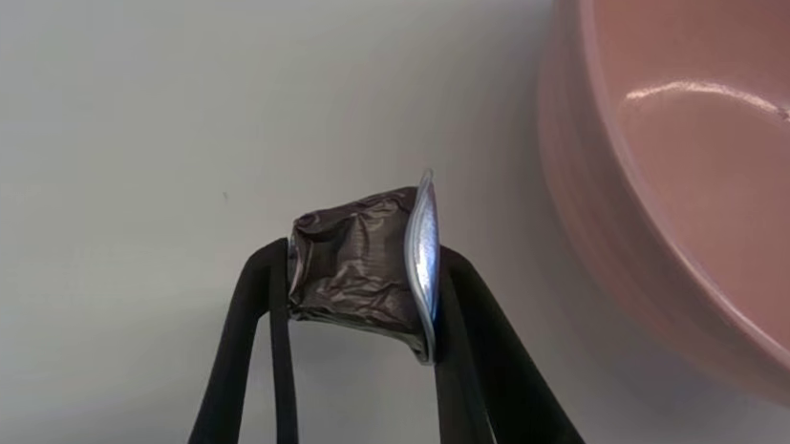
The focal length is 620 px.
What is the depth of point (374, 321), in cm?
10.4
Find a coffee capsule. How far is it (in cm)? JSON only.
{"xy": [354, 269], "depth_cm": 10.6}
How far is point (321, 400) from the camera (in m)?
0.172
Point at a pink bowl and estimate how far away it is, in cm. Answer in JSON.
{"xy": [747, 158], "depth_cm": 18.2}
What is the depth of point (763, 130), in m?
0.182
